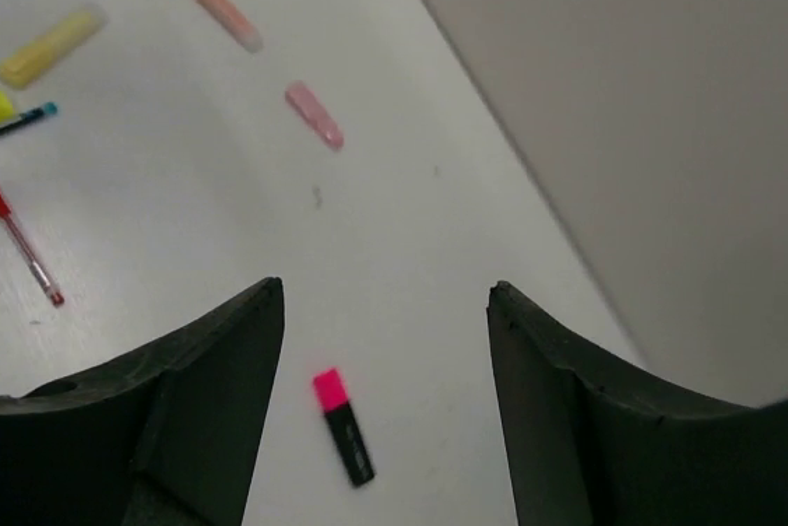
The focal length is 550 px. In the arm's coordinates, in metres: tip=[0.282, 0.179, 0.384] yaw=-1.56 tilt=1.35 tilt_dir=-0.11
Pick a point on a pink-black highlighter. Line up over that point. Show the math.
Pink-black highlighter: pixel (344, 428)
Spot straight below the gripper: (187, 418)
Offset right in the image: about 0.134 m
Offset up in the image: about -0.002 m
Image right, in the arm's axes = (cos(yaw), sin(yaw)) = (cos(-1.56), sin(-1.56)) = (0.011, -1.000)
Image up, in the arm's axes = (-sin(yaw), cos(yaw)) = (1.000, 0.011)
Move = offset right * image right + offset up * image up = 0.134 * (0.011, -1.000) + (-0.002) * (1.000, 0.011) = (-0.001, -0.134) m
Target = tip + move = (0.282, 0.179) + (-0.001, -0.134) = (0.281, 0.045) m
Length of the move = sqrt((-0.001)^2 + (-0.134)^2) = 0.134 m
Lined up before the move (within 0.02 m)? 0.134 >= 0.02, so no
